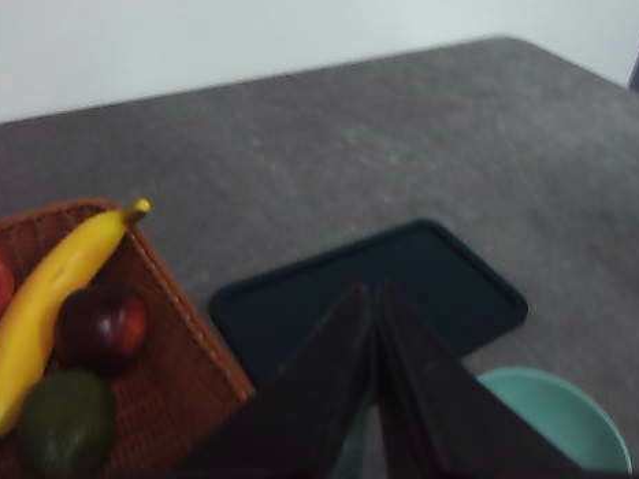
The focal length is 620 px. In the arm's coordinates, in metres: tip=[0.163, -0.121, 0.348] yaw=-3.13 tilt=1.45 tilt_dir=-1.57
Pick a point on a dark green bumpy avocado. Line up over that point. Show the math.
Dark green bumpy avocado: at (66, 422)
Where the gripper would land: below the image
Error right in the image ≈ -0.164 m
Error up in the image ≈ 0.164 m
Image right, in the arm's axes = (cos(yaw), sin(yaw)) = (cos(-3.13), sin(-3.13)) = (-1.000, -0.012)
Image up, in the arm's axes = (-sin(yaw), cos(yaw)) = (0.012, -1.000)
Move = error right · image right + error up · image up = -0.164 · (-1.000, -0.012) + 0.164 · (0.012, -1.000) = (0.166, -0.162) m
Goal = tip + move = (0.163, -0.121) + (0.166, -0.162) = (0.329, -0.283) m
Length of the move = √(0.166² + (-0.162)²) = 0.232 m
Lined up before the move (within 0.02 m)? 0.232 ≥ 0.02, so no
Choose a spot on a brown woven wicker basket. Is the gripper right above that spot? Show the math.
Brown woven wicker basket: at (159, 371)
Where the gripper would land: below the image
Error right in the image ≈ -0.133 m
Error up in the image ≈ 0.241 m
Image right, in the arm's axes = (cos(yaw), sin(yaw)) = (cos(-3.13), sin(-3.13)) = (-1.000, -0.012)
Image up, in the arm's axes = (-sin(yaw), cos(yaw)) = (0.012, -1.000)
Move = error right · image right + error up · image up = -0.133 · (-1.000, -0.012) + 0.241 · (0.012, -1.000) = (0.136, -0.239) m
Goal = tip + move = (0.163, -0.121) + (0.136, -0.239) = (0.299, -0.360) m
Length of the move = √(0.136² + (-0.239)²) = 0.275 m
Lined up (within 0.02 m)? 0.275 ≥ 0.02, so no
